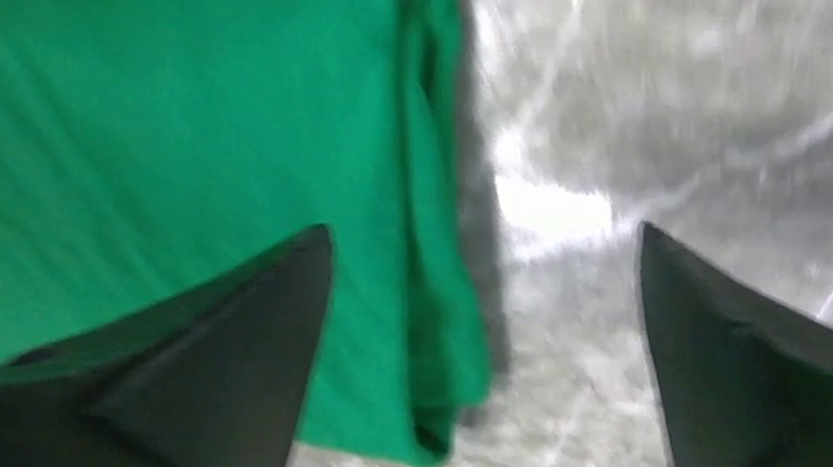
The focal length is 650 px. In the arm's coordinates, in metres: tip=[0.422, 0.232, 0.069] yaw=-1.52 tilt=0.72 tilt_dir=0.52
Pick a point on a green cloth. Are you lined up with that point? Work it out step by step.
Green cloth: pixel (213, 45)
Spot straight below the gripper: (554, 180)
Gap right in the image: about -0.105 m
Gap up in the image: about 0.040 m
Image right, in the arm's axes = (cos(yaw), sin(yaw)) = (cos(-1.52), sin(-1.52)) = (0.051, -0.999)
Image up, in the arm's axes = (-sin(yaw), cos(yaw)) = (0.999, 0.051)
Move = gap right * image right + gap up * image up = -0.105 * (0.051, -0.999) + 0.040 * (0.999, 0.051) = (0.035, 0.107) m
New position = tip + move = (0.422, 0.232) + (0.035, 0.107) = (0.457, 0.339) m
Length of the move = sqrt(0.035^2 + 0.107^2) = 0.113 m
Lined up (within 0.02 m)? 0.113 >= 0.02, so no
